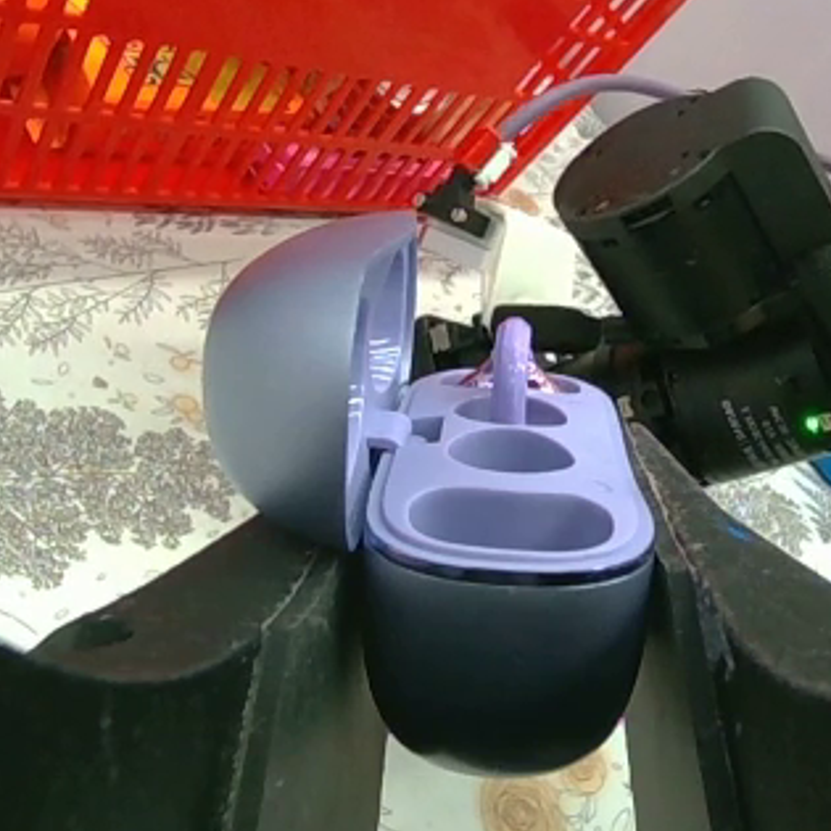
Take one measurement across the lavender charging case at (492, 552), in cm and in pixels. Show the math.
Real size ~ 5.5 cm
Opposite edges: (293, 238), (609, 735)
Apparent size = sqrt((609 - 293)**2 + (735 - 238)**2) = 589 px
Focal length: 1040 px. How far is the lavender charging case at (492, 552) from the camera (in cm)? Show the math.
Depth = focal length * real size / apparent size = 1040 * 5.5 / 589 = 9.7 cm
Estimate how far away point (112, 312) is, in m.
0.47
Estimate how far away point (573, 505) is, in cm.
9.9
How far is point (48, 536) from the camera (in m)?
0.38
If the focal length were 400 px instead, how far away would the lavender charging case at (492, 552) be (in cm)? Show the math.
Depth = focal length * real size / apparent size = 400 * 5.5 / 589 = 3.7 cm
